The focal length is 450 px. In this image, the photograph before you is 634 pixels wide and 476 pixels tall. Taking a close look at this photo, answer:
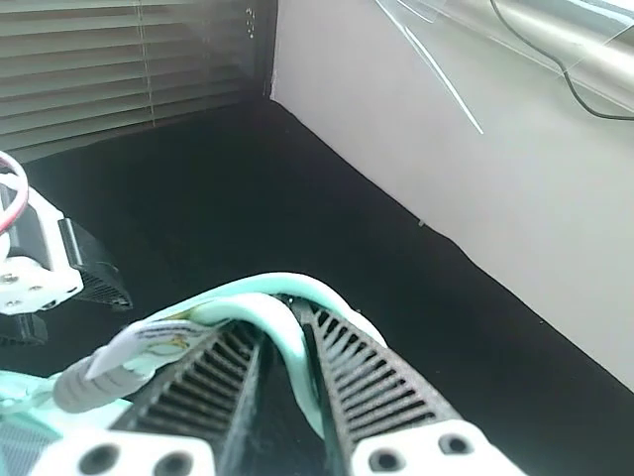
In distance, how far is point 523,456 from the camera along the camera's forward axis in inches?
15.70

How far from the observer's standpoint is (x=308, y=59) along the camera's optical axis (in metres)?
0.64

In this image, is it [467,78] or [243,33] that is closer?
[467,78]

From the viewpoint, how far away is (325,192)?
0.61 meters

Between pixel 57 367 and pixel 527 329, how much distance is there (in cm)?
46.3

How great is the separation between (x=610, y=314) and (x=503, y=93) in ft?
0.76

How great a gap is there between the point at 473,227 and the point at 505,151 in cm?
10.2

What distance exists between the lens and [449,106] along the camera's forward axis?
47.6cm

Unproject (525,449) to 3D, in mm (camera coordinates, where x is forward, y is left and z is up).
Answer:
(404, -177, -191)

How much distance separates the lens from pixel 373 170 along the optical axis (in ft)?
2.01

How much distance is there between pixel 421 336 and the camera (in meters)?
0.47

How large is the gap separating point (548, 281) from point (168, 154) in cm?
49.4

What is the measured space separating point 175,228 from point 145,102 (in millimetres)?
231

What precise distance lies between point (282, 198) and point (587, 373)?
15.73 inches

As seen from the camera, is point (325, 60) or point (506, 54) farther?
point (325, 60)

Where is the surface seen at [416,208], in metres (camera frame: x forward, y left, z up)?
(0.574, -0.113, 0.038)

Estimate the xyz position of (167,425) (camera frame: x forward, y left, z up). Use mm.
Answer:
(84, 30, -35)

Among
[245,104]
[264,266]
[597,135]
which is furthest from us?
[245,104]

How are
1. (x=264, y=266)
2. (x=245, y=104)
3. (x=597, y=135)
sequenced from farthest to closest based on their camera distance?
(x=245, y=104), (x=264, y=266), (x=597, y=135)

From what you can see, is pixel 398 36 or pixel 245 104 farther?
pixel 245 104

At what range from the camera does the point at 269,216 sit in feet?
1.84

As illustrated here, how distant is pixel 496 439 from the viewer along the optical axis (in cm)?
40.6

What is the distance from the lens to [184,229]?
520 millimetres
